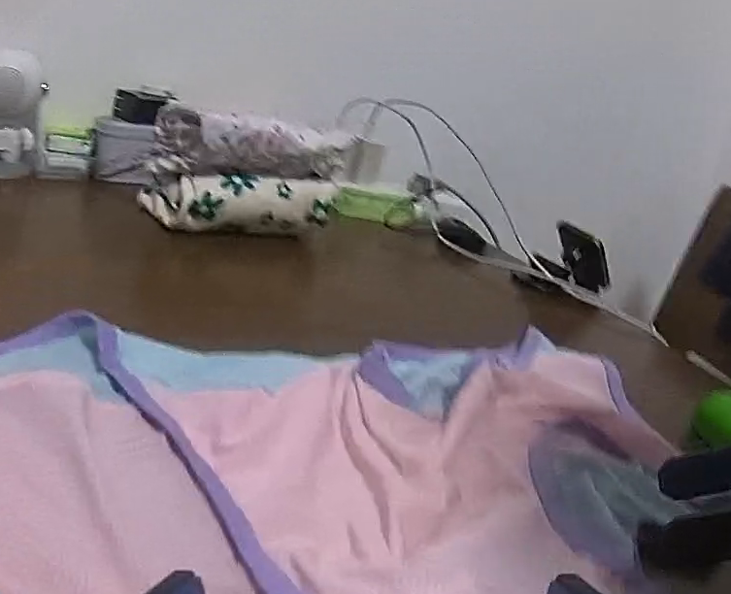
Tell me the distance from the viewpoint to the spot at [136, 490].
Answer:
25.8 cm
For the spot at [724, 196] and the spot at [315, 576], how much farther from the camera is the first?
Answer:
83.8 cm
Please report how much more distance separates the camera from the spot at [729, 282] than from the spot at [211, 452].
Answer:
73.5 cm
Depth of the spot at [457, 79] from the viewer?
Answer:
98.8 cm
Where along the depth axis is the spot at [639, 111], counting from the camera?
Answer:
118.2 cm
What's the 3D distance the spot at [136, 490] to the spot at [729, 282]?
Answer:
101.5 cm
